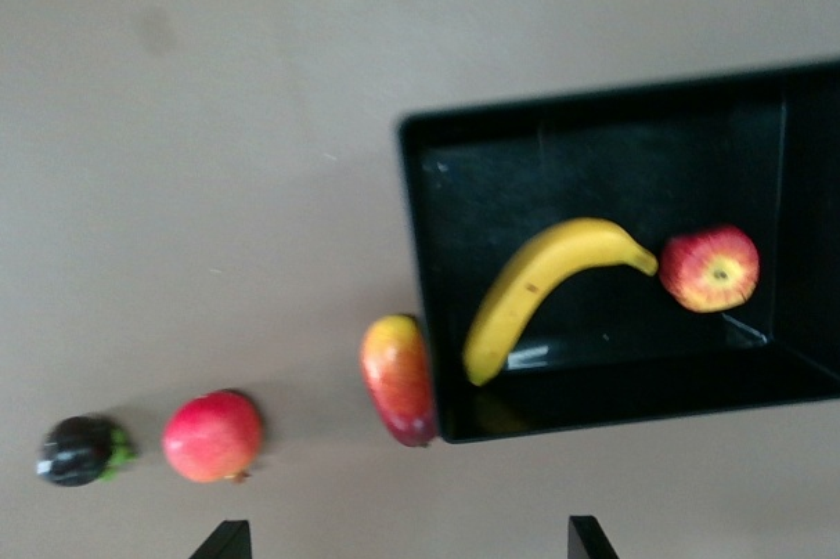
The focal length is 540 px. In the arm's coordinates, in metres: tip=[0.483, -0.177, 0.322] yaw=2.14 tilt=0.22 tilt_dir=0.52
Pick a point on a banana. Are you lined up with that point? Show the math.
Banana: at (583, 244)
Where the gripper would land: (437, 286)
Error right in the image ~ 0.120 m
Error up in the image ~ 0.039 m
Image right, in the arm's axes = (cos(yaw), sin(yaw)) = (cos(2.14), sin(2.14)) = (-0.539, 0.842)
Image up, in the arm's axes = (-sin(yaw), cos(yaw)) = (-0.842, -0.539)
Move = error right * image right + error up * image up = 0.120 * (-0.539, 0.842) + 0.039 * (-0.842, -0.539) = (-0.098, 0.080) m
New position = tip + move = (0.483, -0.177) + (-0.098, 0.080) = (0.385, -0.097) m
Distance to move = sqrt((-0.098)**2 + 0.080**2) = 0.127 m
Lined up (within 0.02 m)? 0.127 >= 0.02, so no
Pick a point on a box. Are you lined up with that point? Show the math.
Box: at (770, 154)
Where the gripper would land: (437, 286)
Error right in the image ~ 0.281 m
Error up in the image ~ 0.105 m
Image right, in the arm's axes = (cos(yaw), sin(yaw)) = (cos(2.14), sin(2.14)) = (-0.539, 0.842)
Image up, in the arm's axes = (-sin(yaw), cos(yaw)) = (-0.842, -0.539)
Move = error right * image right + error up * image up = 0.281 * (-0.539, 0.842) + 0.105 * (-0.842, -0.539) = (-0.240, 0.180) m
New position = tip + move = (0.483, -0.177) + (-0.240, 0.180) = (0.243, 0.003) m
Distance to move = sqrt((-0.240)**2 + 0.180**2) = 0.300 m
Lined up (within 0.02 m)? 0.300 >= 0.02, so no
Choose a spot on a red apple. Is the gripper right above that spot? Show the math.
Red apple: at (709, 269)
Where the gripper would land: (437, 286)
Error right in the image ~ 0.212 m
Error up in the image ~ 0.021 m
Image right, in the arm's axes = (cos(yaw), sin(yaw)) = (cos(2.14), sin(2.14)) = (-0.539, 0.842)
Image up, in the arm's axes = (-sin(yaw), cos(yaw)) = (-0.842, -0.539)
Move = error right * image right + error up * image up = 0.212 * (-0.539, 0.842) + 0.021 * (-0.842, -0.539) = (-0.132, 0.167) m
New position = tip + move = (0.483, -0.177) + (-0.132, 0.167) = (0.351, -0.010) m
Distance to move = sqrt((-0.132)**2 + 0.167**2) = 0.213 m
Lined up (within 0.02 m)? 0.213 >= 0.02, so no
